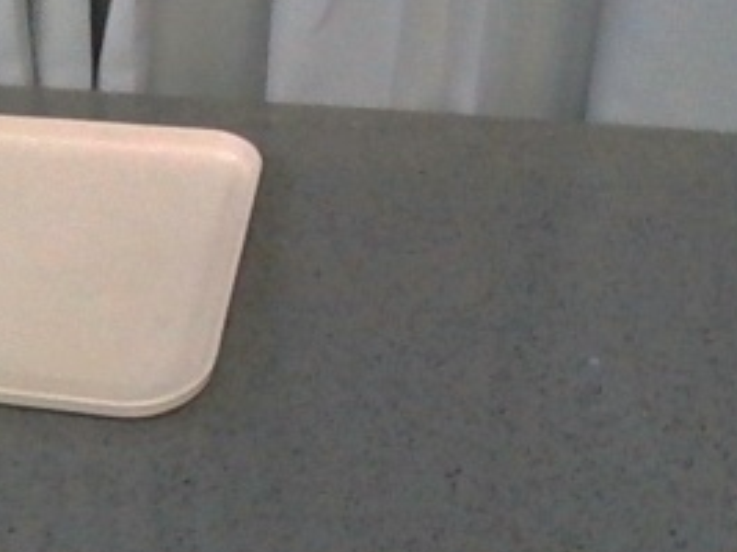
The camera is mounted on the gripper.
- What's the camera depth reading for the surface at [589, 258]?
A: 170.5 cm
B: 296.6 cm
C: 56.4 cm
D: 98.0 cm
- C: 56.4 cm
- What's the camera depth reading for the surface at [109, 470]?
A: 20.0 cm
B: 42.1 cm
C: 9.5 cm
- B: 42.1 cm
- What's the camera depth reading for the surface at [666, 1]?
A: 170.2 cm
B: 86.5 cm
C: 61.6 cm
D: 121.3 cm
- C: 61.6 cm
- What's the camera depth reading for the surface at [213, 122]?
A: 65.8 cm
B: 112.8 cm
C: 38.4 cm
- A: 65.8 cm
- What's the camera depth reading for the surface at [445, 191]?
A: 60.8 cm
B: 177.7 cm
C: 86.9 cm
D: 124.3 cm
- A: 60.8 cm
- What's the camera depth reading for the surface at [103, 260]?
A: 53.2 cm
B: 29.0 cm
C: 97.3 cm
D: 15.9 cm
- A: 53.2 cm
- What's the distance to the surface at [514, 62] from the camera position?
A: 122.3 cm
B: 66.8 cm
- B: 66.8 cm
